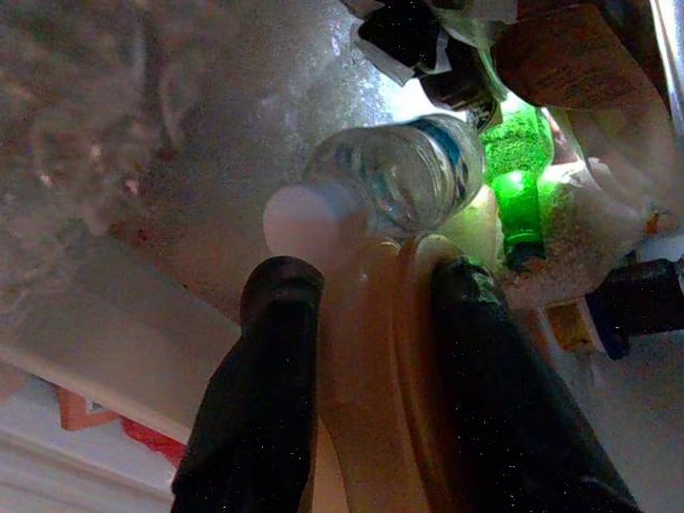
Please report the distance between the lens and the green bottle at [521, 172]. 32.7 cm.
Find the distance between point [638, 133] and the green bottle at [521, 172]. 7.8 cm.
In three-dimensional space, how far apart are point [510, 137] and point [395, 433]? 29.8 cm.
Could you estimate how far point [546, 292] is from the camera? 33.0 cm.
